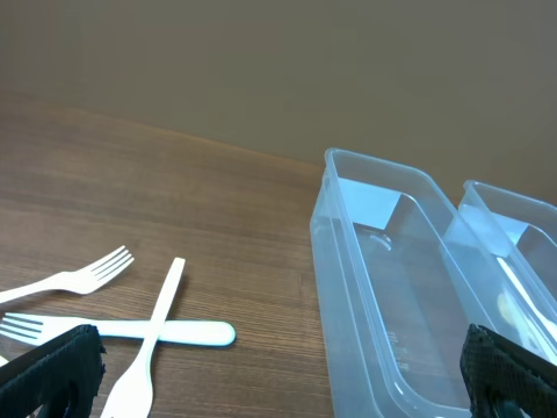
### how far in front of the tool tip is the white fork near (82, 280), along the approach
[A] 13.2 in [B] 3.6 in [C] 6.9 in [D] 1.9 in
C

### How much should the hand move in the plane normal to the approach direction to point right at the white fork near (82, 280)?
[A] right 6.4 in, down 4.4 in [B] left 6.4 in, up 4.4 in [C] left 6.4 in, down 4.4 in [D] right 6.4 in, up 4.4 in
C

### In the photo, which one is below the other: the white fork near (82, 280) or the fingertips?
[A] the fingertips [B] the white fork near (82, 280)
A

